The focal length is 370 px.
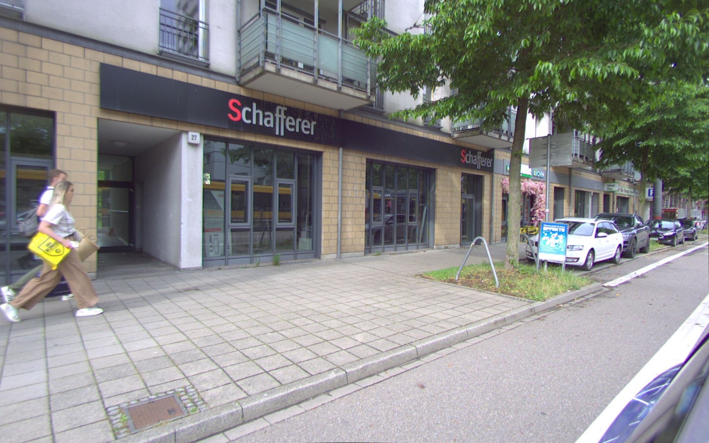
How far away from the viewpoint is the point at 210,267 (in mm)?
8531

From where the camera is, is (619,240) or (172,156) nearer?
(172,156)

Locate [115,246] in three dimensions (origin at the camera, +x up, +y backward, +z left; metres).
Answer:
(-0.90, -11.66, 7.45)

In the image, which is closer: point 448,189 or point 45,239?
point 45,239

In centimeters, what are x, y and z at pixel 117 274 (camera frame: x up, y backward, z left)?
(-112, -751, 476)

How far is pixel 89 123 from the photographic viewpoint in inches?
268

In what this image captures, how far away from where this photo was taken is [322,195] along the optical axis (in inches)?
408

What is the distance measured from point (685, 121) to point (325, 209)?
16.6 m

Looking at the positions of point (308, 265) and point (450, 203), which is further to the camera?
point (450, 203)

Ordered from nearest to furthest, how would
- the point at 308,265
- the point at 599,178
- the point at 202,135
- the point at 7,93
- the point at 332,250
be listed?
the point at 7,93
the point at 202,135
the point at 308,265
the point at 332,250
the point at 599,178

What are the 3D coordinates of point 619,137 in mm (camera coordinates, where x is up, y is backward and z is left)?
(3947, -18827, -13833)

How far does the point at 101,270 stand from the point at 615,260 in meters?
14.9

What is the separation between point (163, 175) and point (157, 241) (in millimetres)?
1692

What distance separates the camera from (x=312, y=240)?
35.2 ft

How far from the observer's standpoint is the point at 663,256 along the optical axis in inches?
565

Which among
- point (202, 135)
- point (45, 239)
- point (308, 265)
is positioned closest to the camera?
point (45, 239)

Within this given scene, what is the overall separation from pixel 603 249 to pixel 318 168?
9008 millimetres

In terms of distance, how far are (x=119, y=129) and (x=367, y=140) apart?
6.41 meters

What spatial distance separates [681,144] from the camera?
52.3 ft

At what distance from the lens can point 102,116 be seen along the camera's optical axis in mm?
6937

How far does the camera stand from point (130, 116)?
7.23 metres

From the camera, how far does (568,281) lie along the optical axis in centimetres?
771

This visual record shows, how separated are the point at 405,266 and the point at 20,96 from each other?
27.2 feet
